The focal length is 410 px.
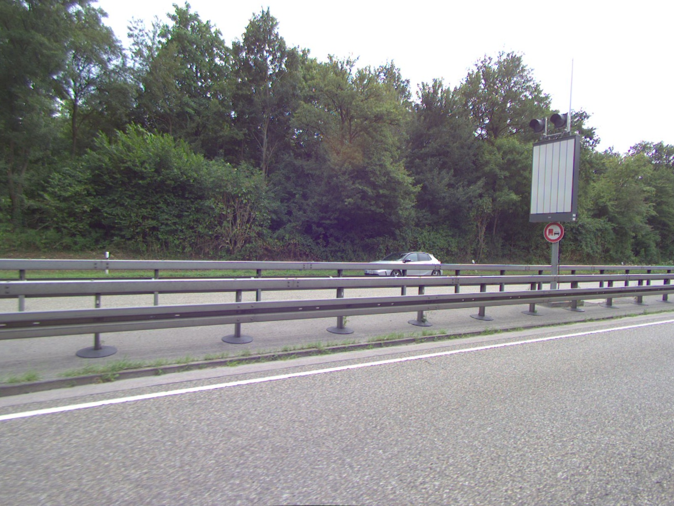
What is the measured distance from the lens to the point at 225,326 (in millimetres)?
7118

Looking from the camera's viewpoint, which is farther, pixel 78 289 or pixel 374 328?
pixel 374 328

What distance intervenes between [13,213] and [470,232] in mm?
31331

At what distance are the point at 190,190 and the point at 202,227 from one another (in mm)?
2098

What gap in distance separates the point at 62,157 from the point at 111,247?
21.4 feet

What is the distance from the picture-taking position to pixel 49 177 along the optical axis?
2063 centimetres

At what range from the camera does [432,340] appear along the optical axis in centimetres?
755

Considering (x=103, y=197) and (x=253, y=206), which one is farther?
(x=253, y=206)

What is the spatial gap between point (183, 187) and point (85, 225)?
5238 mm

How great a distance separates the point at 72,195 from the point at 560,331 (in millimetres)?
21729

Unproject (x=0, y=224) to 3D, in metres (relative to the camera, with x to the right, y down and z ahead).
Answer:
(-16.02, -1.32, 19.09)

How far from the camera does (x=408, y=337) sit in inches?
296

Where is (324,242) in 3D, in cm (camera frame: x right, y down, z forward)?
(-88, -70, 2906)

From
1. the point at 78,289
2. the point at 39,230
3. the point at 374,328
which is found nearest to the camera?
the point at 78,289

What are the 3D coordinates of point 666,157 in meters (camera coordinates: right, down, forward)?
(53.15, -14.80, 69.46)

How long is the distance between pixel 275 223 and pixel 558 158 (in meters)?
18.9

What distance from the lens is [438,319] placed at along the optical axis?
352 inches

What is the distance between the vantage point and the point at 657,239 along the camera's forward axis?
5961cm

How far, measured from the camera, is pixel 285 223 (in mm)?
25999

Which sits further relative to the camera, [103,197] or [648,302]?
[103,197]

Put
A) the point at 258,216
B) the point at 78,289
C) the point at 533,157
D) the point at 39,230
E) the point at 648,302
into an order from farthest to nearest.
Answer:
the point at 258,216 > the point at 39,230 > the point at 648,302 > the point at 533,157 > the point at 78,289

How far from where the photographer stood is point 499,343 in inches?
288

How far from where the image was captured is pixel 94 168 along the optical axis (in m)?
20.6
